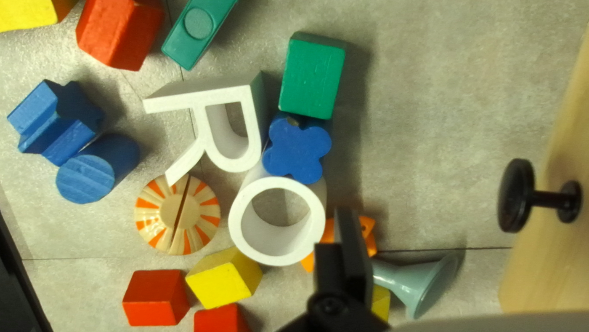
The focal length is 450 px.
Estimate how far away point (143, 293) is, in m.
0.35
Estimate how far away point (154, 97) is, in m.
0.26
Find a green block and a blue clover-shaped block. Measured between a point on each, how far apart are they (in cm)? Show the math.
Green block: at (316, 54), depth ~ 24.3 cm
Blue clover-shaped block: at (300, 147), depth ~ 26.2 cm
Difference in the image plane ~ 4.8 cm
Depth difference = 26.2 - 24.3 = 1.9 cm
Total distance = sqrt(difference in the image plane**2 + depth difference**2) = sqrt(4.8**2 + 1.9**2) = 5.2 cm
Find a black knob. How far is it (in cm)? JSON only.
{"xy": [518, 197], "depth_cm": 17.7}
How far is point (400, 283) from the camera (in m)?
0.32
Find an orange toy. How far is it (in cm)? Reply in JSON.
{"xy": [123, 11], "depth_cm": 23.8}
